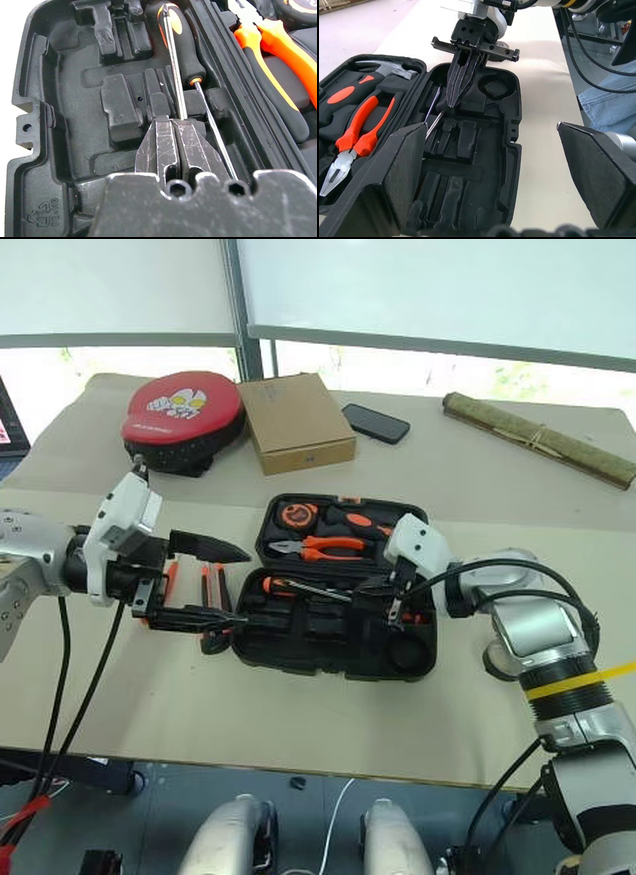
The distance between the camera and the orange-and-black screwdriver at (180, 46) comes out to 0.151 meters.
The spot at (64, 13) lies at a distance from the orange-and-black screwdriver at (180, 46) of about 0.109 meters.
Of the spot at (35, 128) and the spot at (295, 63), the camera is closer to the spot at (35, 128).
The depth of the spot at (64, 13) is 0.173 meters.
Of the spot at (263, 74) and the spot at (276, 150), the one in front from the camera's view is the spot at (276, 150).
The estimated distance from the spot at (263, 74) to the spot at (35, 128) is 0.152 meters.
